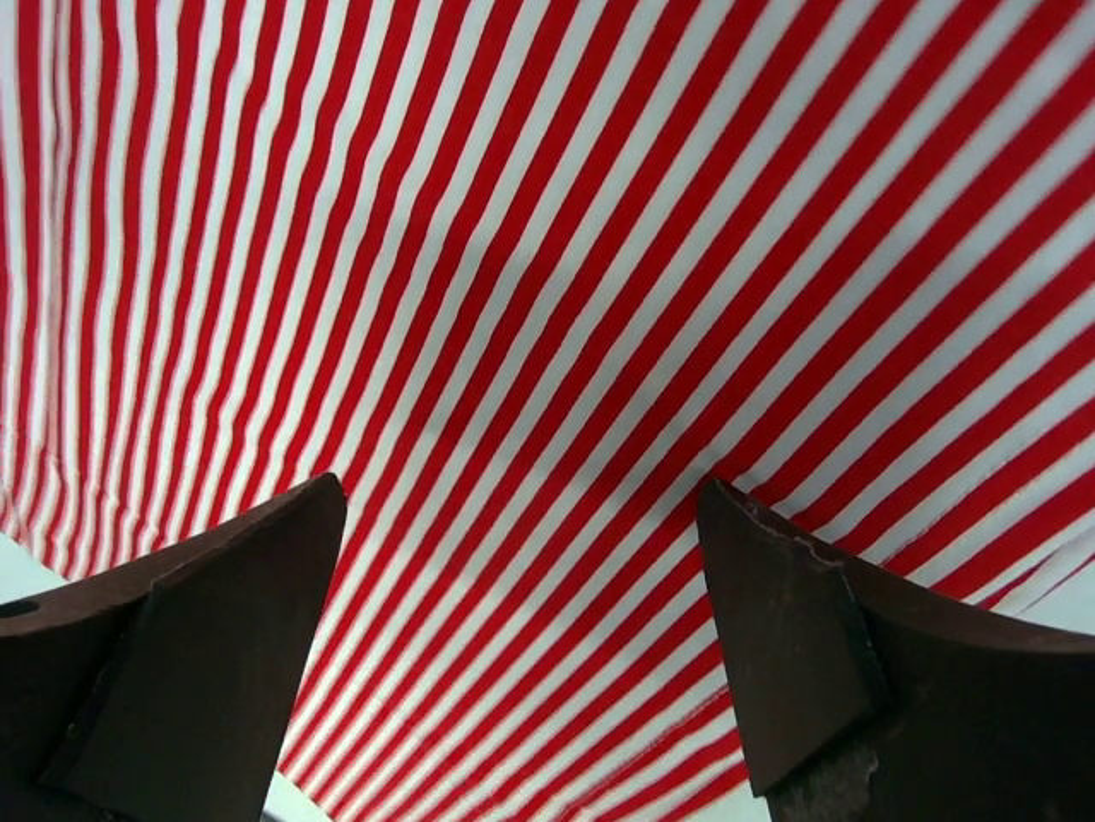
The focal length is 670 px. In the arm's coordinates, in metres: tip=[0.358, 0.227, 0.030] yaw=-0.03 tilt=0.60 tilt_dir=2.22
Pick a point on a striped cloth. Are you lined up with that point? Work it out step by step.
Striped cloth: pixel (522, 266)
Where the gripper would land if lowered vertically: (545, 467)
Offset right in the image: about -0.005 m
Offset up in the image: about 0.048 m
Image right, in the arm's axes = (cos(yaw), sin(yaw)) = (cos(-0.03), sin(-0.03)) = (1.000, -0.030)
Image up, in the arm's axes = (-sin(yaw), cos(yaw)) = (0.030, 1.000)
Move = offset right * image right + offset up * image up = -0.005 * (1.000, -0.030) + 0.048 * (0.030, 1.000) = (-0.004, 0.048) m
Target = tip + move = (0.358, 0.227) + (-0.004, 0.048) = (0.354, 0.275) m
Length of the move = sqrt((-0.004)^2 + 0.048^2) = 0.048 m
Lined up (within 0.02 m)? 0.048 >= 0.02, so no
